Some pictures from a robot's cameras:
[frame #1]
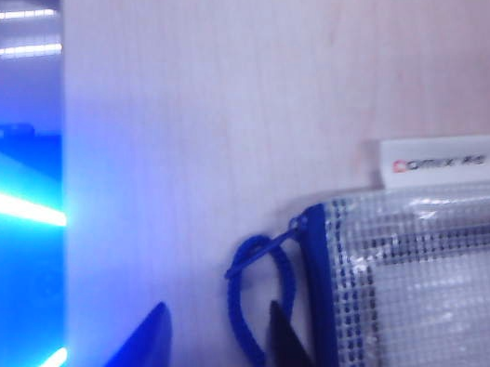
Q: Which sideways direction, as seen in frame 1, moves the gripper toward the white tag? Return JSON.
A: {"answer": "right"}
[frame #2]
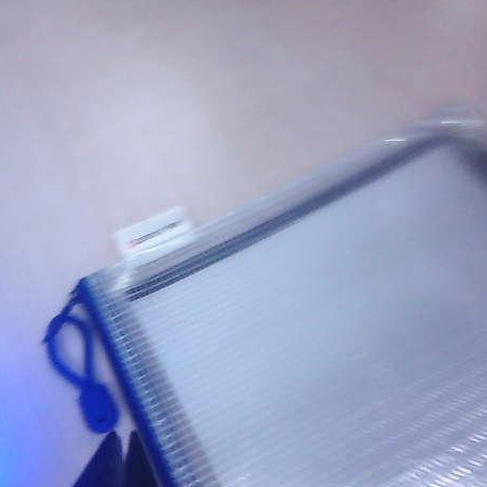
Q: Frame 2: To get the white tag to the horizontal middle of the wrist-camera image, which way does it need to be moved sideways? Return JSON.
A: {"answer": "right"}
